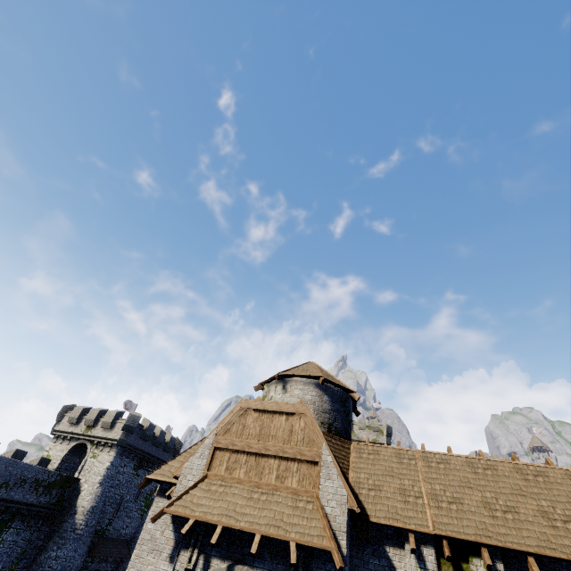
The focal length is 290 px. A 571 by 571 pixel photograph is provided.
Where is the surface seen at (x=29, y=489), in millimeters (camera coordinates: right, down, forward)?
(-22593, 18019, 25234)

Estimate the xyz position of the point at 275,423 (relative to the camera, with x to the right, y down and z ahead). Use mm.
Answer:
(-421, 5658, 11719)

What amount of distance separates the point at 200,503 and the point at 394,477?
26.8 feet

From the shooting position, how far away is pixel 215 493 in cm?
1016

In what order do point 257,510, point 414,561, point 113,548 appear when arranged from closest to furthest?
1. point 257,510
2. point 414,561
3. point 113,548

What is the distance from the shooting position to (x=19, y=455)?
28.1 metres

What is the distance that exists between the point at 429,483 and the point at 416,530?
227cm

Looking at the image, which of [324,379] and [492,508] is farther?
[324,379]

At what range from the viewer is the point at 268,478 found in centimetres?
1041

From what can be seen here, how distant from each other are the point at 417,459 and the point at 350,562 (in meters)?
5.05

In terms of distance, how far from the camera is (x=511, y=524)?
10234mm

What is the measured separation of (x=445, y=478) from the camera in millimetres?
12172

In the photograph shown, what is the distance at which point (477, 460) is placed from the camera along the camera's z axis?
12844 mm

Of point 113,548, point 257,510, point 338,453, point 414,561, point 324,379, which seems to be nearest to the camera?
point 257,510

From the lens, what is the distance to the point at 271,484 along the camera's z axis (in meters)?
10.2

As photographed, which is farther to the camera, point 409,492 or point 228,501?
point 409,492

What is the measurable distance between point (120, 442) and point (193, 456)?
26.4 m

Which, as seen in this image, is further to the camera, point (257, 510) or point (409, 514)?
point (409, 514)

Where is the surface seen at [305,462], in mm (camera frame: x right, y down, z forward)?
(738, 6508, 10492)

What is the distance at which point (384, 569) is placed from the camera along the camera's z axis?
1023cm

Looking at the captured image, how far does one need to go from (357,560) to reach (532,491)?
7.44 m

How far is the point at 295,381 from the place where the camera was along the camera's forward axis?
53.2 feet

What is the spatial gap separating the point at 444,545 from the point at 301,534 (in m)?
5.43
